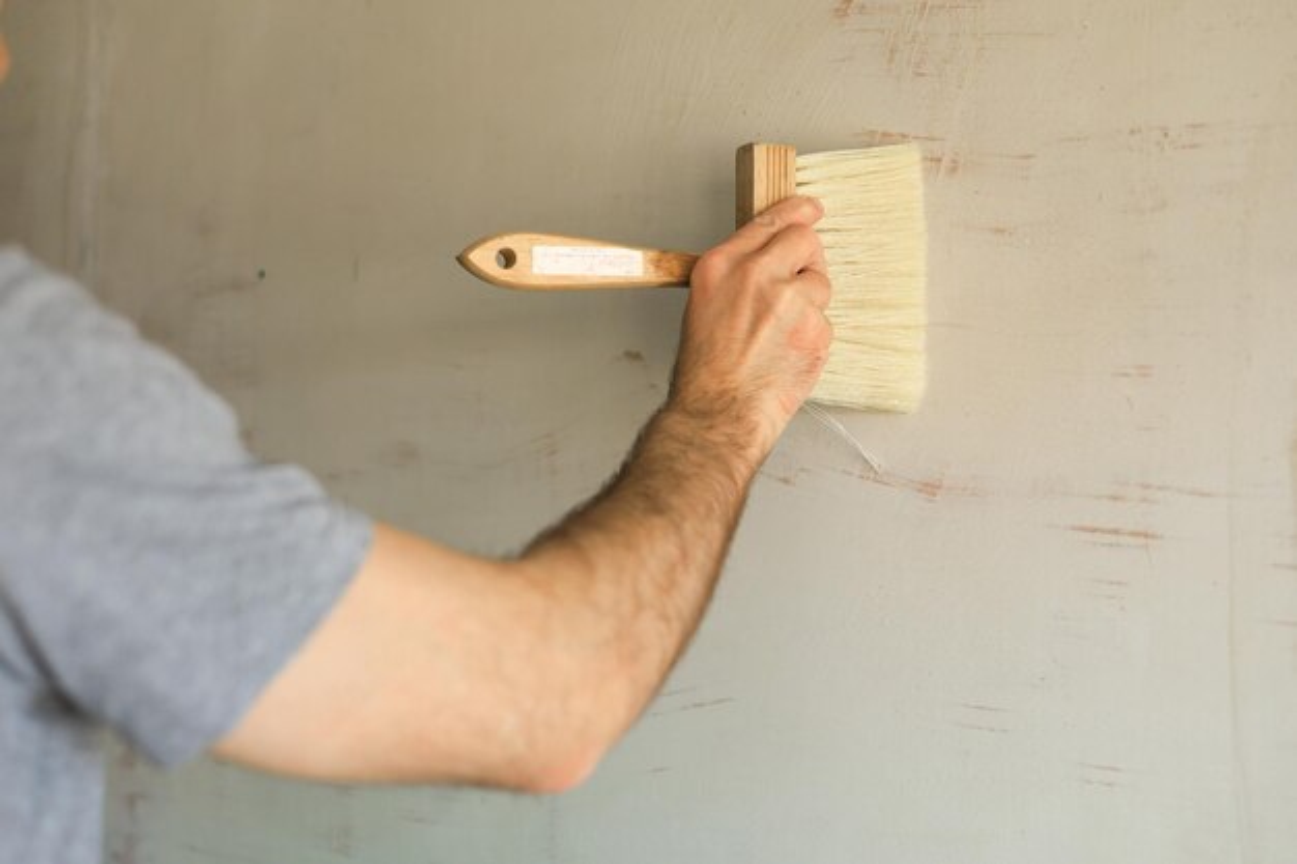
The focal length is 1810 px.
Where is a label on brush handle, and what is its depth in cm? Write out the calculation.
Pixel: (587, 262)
Edges: (531, 260), (643, 262)
Apparent size = sqrt((643 - 531)^2 + (262 - 260)^2) = 112 px
True size: about 6.4 cm
Distance = focal length * true size / apparent size = 1810 * 6.4 / 112 = 103.4 cm
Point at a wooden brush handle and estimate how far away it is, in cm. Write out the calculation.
Pixel: (572, 264)
Edges: (458, 257), (693, 270)
Apparent size = sqrt((693 - 458)^2 + (270 - 257)^2) = 235 px
True size: about 13.3 cm
Distance = focal length * true size / apparent size = 1810 * 13.3 / 235 = 102.4 cm
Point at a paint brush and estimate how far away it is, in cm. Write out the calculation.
Pixel: (844, 231)
Edges: (475, 243), (923, 272)
Apparent size = sqrt((923 - 475)^2 + (272 - 243)^2) = 449 px
True size: about 26.4 cm
Distance = focal length * true size / apparent size = 1810 * 26.4 / 449 = 106.4 cm
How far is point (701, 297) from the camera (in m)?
1.036
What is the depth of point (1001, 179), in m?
1.055
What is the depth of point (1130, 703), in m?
1.024
